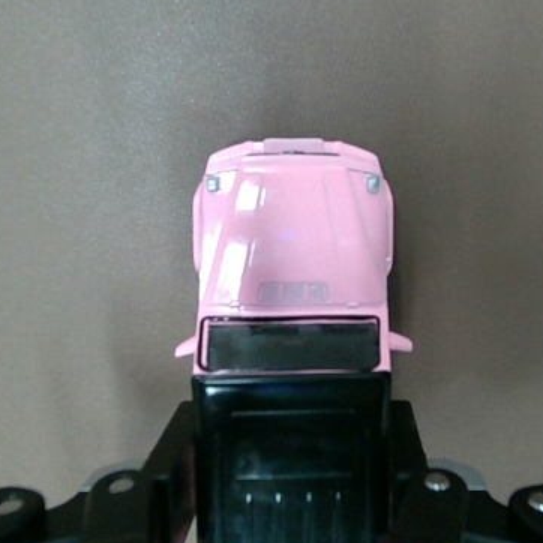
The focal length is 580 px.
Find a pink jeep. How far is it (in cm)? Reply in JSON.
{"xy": [290, 212], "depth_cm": 14.2}
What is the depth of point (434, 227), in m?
0.17
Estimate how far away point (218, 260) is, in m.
0.14
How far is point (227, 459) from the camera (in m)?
0.13
